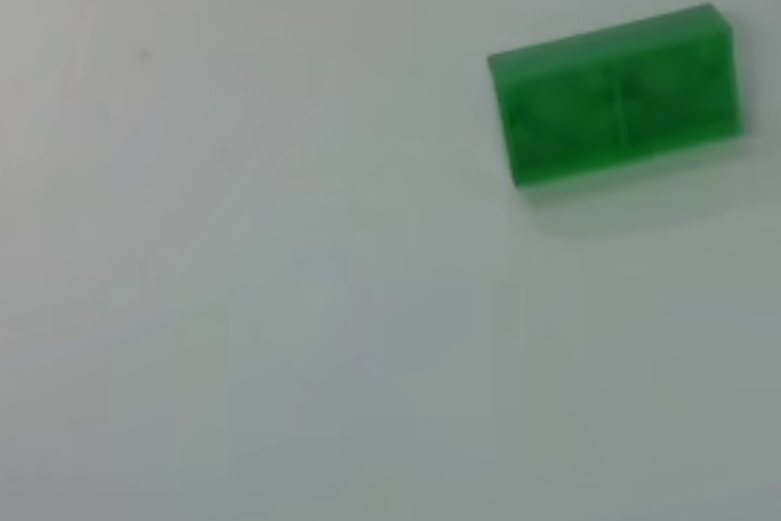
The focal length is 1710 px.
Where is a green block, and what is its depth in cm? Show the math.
Position in the image: (621, 94)
Edges: (506, 121), (734, 67)
Span in the image = √((734 − 506)² + (121 − 67)²) = 234 px
Actual span ≈ 3.0 cm
Distance = focal length × actual span / span in the image = 1710 × 3.0 / 234 = 21.9 cm
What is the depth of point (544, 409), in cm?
21.8
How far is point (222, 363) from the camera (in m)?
0.224
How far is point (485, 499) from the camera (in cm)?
21.4
